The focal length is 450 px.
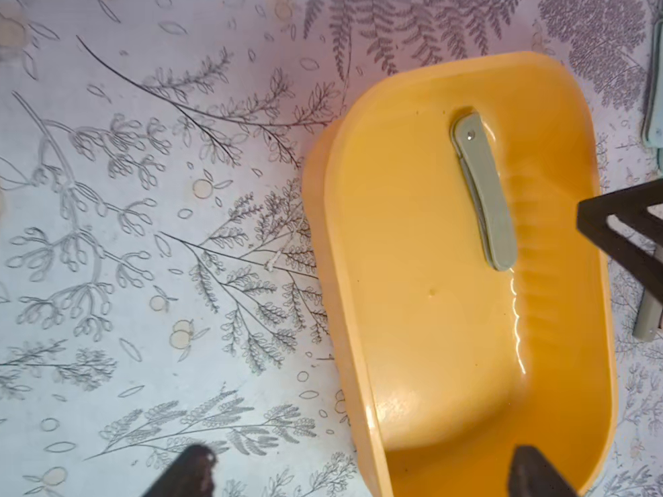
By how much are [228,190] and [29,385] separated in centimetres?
11.3

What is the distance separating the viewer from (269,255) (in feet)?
0.791

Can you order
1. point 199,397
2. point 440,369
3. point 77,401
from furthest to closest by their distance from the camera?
point 440,369 → point 199,397 → point 77,401

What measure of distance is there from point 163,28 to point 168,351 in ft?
0.465

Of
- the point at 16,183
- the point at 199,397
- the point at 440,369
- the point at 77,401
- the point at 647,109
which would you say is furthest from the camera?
the point at 647,109

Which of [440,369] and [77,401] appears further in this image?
[440,369]

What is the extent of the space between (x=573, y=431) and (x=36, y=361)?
299mm

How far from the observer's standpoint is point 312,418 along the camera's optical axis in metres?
0.265

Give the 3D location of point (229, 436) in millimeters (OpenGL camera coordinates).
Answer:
(-51, -90, -249)

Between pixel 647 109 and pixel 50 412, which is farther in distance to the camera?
pixel 647 109

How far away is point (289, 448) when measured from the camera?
10.35 inches

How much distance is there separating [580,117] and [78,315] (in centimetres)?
26.3

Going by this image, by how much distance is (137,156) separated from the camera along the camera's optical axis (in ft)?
0.692

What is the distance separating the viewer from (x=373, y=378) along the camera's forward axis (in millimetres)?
276

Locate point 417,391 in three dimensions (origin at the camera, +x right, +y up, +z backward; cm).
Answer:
(5.5, -8.3, -28.9)

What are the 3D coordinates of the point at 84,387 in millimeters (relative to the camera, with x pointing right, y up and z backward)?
(-109, -57, -219)

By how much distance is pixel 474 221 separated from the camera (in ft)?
0.935

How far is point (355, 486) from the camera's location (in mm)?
283

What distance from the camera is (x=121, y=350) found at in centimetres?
22.2

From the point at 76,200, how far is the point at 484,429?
0.273 meters

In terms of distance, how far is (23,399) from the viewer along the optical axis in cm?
21.1

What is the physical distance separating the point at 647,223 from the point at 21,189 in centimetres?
27.1

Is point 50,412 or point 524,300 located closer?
point 50,412
